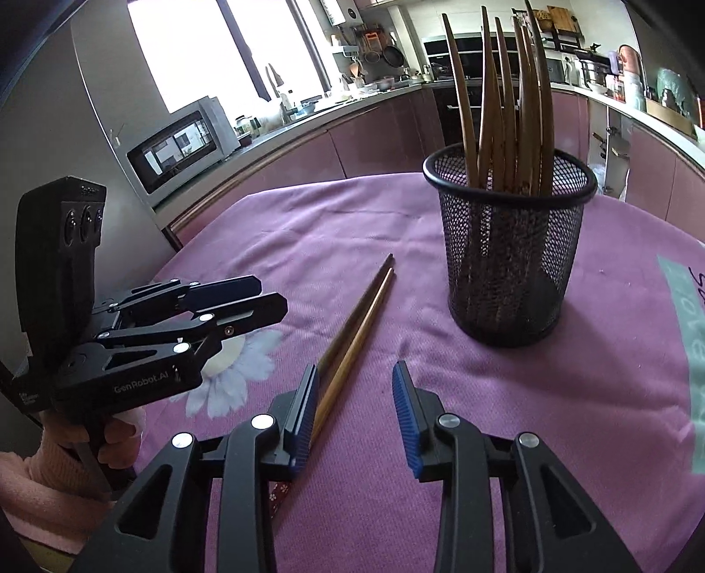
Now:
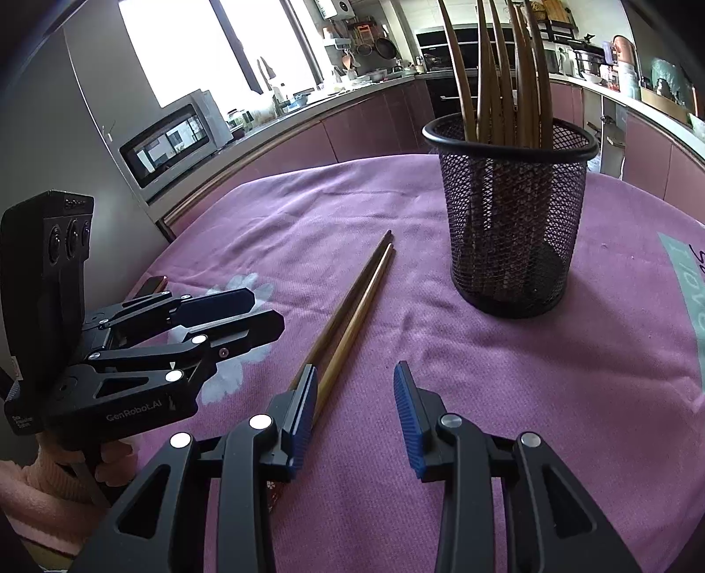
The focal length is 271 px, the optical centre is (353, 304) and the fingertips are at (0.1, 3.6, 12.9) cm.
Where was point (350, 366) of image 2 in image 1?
[348, 391]
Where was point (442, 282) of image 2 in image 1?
[439, 309]
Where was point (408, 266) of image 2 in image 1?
[407, 292]
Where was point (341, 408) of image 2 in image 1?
[338, 429]
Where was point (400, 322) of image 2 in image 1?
[397, 349]
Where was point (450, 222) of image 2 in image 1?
[448, 255]
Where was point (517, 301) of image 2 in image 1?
[509, 332]
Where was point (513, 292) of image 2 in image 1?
[506, 324]
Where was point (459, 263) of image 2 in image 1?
[455, 294]
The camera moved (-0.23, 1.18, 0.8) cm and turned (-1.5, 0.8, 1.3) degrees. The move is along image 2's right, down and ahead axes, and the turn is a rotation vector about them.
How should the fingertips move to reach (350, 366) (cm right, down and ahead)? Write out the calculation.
Same point in image 1: (348, 391)
Lens distortion: too large to triangulate
Estimated depth ≈ 14.3 cm
Right of the camera = (x - centre x) × depth / focal length = (350 - 353) × 14.3 / 271 = -0.2 cm
Down from the camera = (y - centre y) × depth / focal length = (366 - 304) × 14.3 / 271 = 3.3 cm
From the fingertips = (right, down, depth) - fingertips = (-0.2, 3.3, 14.3) - (0.1, 3.6, 12.9) = (-0.3, -0.3, 1.4) cm
Between the fingers? maybe
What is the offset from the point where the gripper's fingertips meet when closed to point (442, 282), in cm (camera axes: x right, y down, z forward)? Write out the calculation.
Same point in image 1: (439, 309)
Lens distortion: too large to triangulate
Estimated depth ≈ 16.3 cm
Right of the camera ≈ 5.6 cm
Down from the camera ≈ -1.4 cm
From the fingertips = (right, down, depth) - fingertips = (5.6, -1.4, 16.3) - (0.1, 3.6, 12.9) = (5.5, -5.0, 3.4) cm
Between the fingers? no
